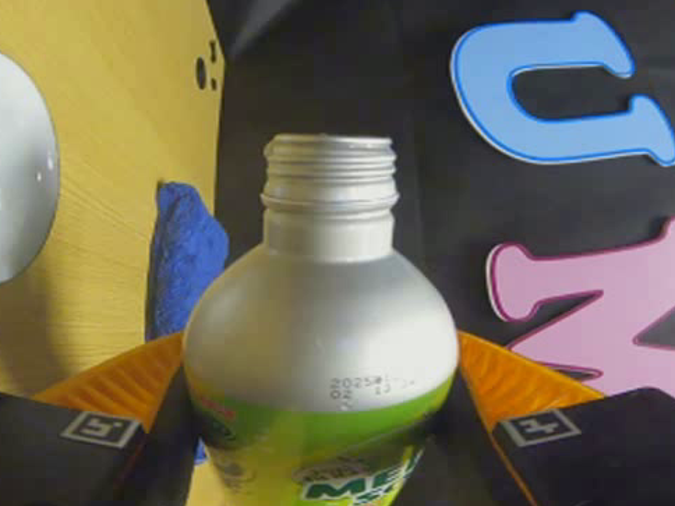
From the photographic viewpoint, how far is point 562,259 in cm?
47.1

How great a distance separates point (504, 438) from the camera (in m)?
0.077

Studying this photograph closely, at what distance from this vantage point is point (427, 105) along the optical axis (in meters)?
0.513

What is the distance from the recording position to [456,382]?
10.8 cm

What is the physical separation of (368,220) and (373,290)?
1.7cm

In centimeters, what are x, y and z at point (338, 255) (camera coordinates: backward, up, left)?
(-9.5, -0.1, 0.0)

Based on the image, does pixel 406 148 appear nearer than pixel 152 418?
No

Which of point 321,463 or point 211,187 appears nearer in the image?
point 321,463

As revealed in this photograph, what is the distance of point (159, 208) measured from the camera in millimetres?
346

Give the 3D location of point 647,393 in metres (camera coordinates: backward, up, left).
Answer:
(-0.080, -0.041, -0.070)

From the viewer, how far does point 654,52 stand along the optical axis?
483 millimetres

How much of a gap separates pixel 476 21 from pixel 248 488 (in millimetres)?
616

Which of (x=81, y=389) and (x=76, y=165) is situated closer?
(x=81, y=389)

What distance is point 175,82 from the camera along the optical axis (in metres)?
0.364

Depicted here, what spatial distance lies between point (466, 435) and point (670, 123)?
629mm

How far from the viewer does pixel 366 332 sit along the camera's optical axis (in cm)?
8.9

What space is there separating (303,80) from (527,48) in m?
0.311
